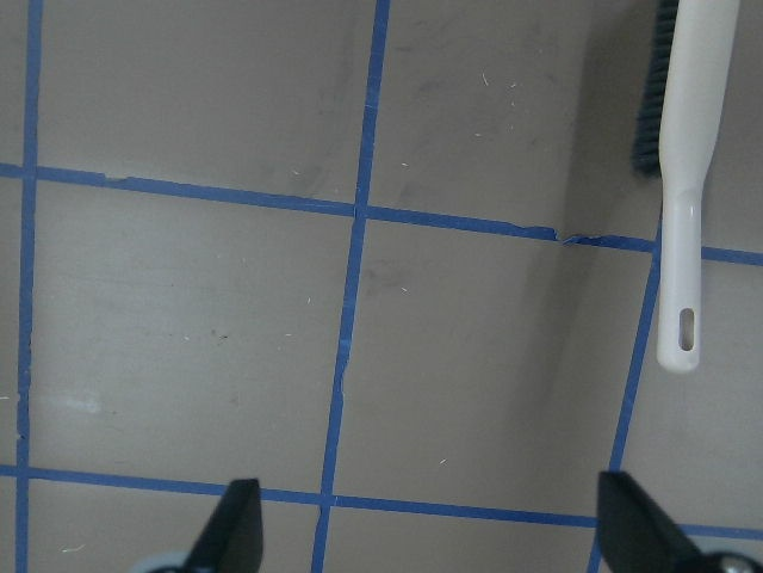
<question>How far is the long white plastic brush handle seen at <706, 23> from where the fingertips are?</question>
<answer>roughly 0.35 m</answer>
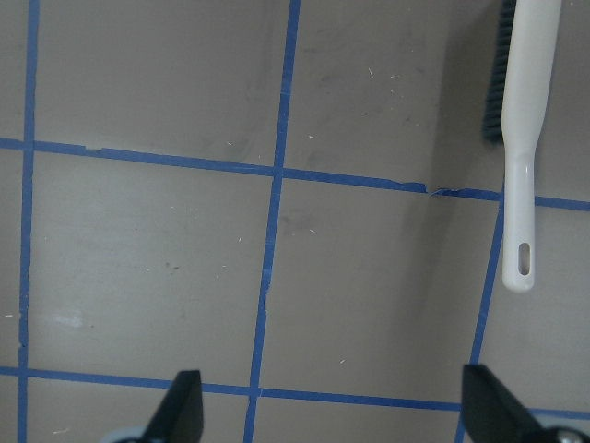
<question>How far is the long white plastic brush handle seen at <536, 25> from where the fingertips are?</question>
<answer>roughly 0.36 m</answer>
